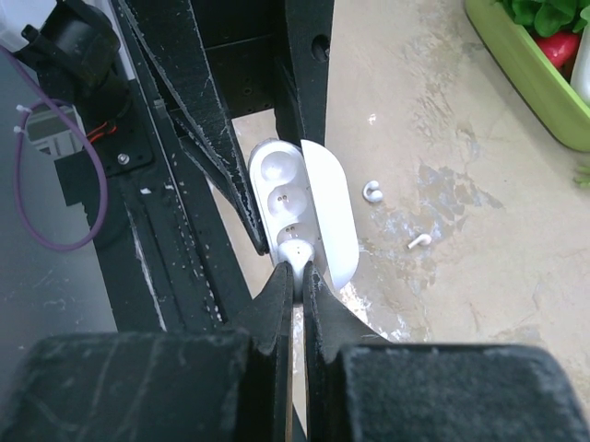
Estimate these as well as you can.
1. How much farther into the scene does the point at <413, 71> lie than the point at <324, 49>? (in mm)
372 mm
2. Need depth of the point at <140, 175> from the camera. (in mm)
454 mm
3. The point at <482, 122>: how much farther than the point at <35, 378>? (in mm)
463 mm
4. Between the point at <515, 129> and the point at <140, 175>, what's the distance? (in mm)
504 mm
5. Using depth, how far is the point at <35, 378> from the point at <523, 288>? (in mm)
503 mm
6. How far away does the point at <515, 129> sit from the point where this was shot? (in mm)
494 mm
7. If I'm looking through this camera, how far away is the point at <523, 288>? (in mm)
437 mm
